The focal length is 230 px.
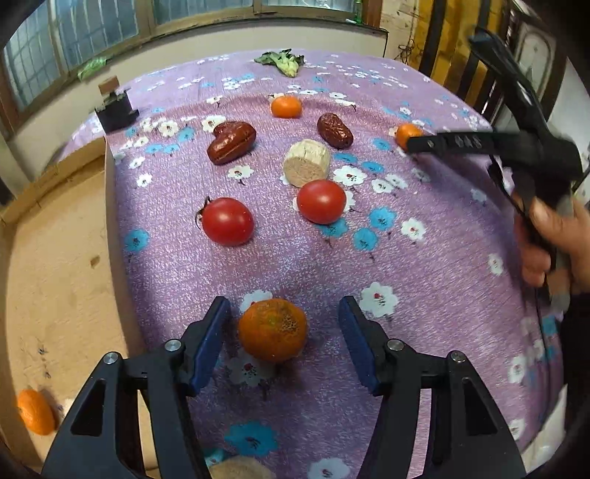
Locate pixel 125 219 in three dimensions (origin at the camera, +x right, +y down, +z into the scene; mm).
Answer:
(-135, -19, 160)

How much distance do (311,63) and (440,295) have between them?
1.727 ft

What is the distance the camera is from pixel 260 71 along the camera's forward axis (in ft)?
1.17

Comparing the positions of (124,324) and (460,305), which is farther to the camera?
(460,305)

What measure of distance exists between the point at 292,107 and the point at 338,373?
24.6 cm

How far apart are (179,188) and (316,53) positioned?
0.59 metres

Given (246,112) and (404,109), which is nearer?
(246,112)

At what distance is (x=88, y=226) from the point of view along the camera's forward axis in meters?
0.15

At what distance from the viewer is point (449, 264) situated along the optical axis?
0.451 ft

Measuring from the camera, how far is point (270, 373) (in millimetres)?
104

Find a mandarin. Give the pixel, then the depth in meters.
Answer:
[271, 330], 0.093 meters

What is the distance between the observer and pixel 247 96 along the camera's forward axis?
0.789 ft

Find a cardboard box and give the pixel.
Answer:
[62, 265]

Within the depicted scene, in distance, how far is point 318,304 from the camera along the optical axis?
12.5 cm

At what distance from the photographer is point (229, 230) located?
0.13 metres

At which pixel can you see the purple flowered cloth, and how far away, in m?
(424, 280), 0.131 m

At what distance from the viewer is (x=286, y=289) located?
129mm

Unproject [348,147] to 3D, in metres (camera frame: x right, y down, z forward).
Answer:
(0.064, -0.093, 0.206)

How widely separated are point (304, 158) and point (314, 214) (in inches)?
1.63

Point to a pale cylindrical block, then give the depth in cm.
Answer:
[306,163], 15.3 cm

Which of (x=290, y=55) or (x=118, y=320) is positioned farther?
(x=290, y=55)
